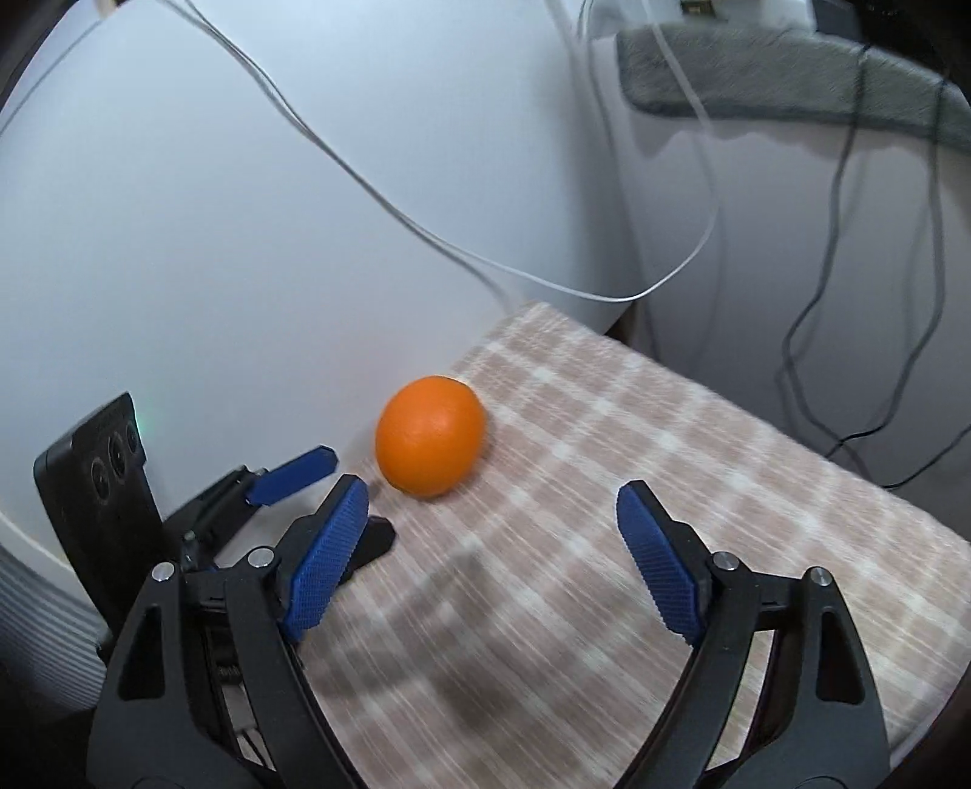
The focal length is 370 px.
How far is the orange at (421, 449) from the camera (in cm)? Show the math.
Physical size ≈ 7.3 cm
Opposite edges: (399, 489), (460, 382)
Size in the image = √((460 - 399)² + (489 - 382)²) = 123 px
Depth = focal length · physical size / size in the image = 370 · 7.3 / 123 = 22.0 cm
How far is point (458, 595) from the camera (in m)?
0.18
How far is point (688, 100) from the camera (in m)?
0.20
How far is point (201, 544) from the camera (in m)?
0.14
